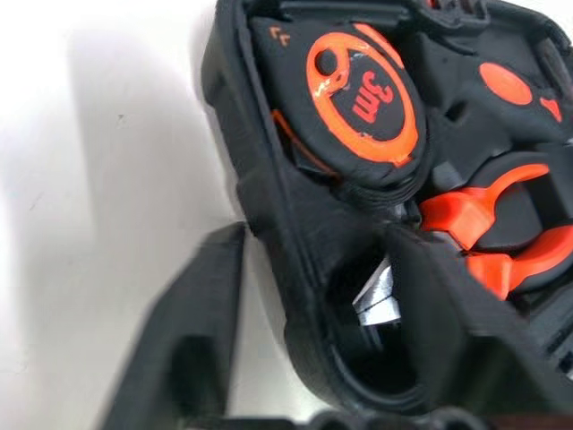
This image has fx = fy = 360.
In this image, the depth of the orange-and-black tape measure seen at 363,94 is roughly 11.2 centimeters.
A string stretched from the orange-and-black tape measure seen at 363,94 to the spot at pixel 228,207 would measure 5.6 centimeters.
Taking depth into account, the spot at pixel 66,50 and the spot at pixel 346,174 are 9.3 centimeters apart.
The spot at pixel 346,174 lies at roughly 10.3 centimeters from the camera.
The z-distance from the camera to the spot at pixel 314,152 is 10.0 centimeters.
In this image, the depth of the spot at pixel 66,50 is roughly 10.8 centimeters.
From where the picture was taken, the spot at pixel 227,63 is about 9.5 centimeters away.
